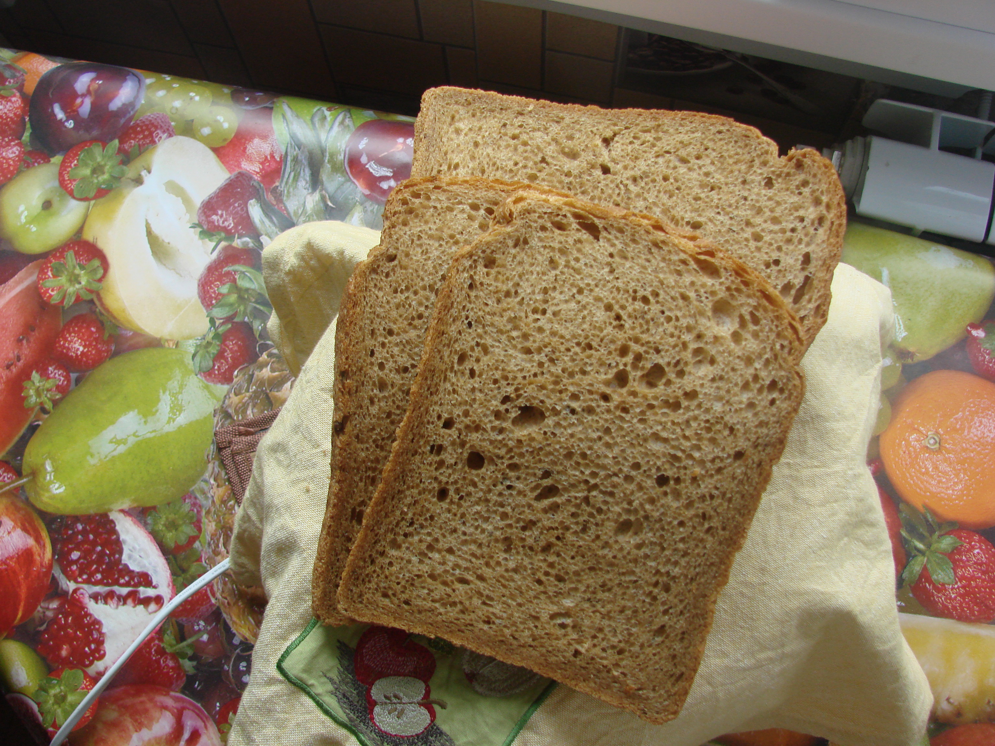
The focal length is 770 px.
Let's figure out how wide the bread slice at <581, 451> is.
10.1 cm
